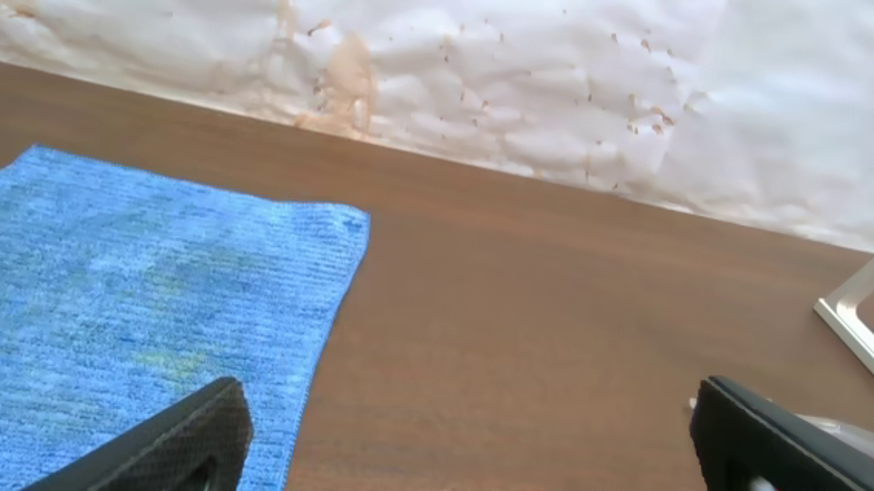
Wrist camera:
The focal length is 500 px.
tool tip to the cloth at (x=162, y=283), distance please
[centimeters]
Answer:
30.2 centimetres
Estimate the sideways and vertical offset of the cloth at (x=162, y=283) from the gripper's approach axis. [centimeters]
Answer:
left by 20.7 centimetres / down by 10.7 centimetres
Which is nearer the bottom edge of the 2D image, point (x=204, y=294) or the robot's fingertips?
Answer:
the robot's fingertips
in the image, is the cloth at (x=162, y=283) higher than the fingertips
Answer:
yes
